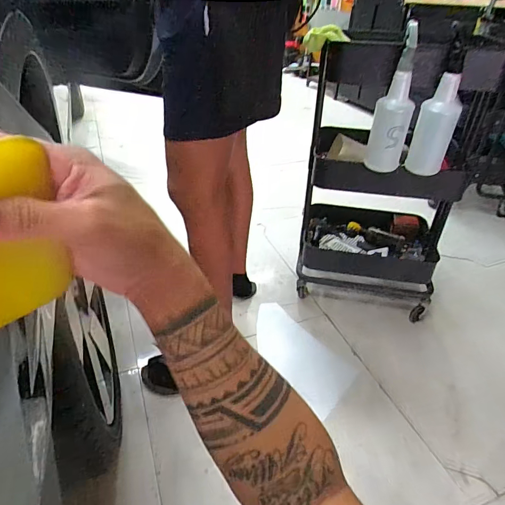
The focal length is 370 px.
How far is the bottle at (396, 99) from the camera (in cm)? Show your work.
Edge pixels: (417, 20), (376, 172)
True size ≈ 38.1 cm
Apparent size = √((417 - 376)² + (172 - 20)²) = 157 px
Depth = focal length × true size / apparent size = 370 × 38.1 / 157 = 89.8 cm
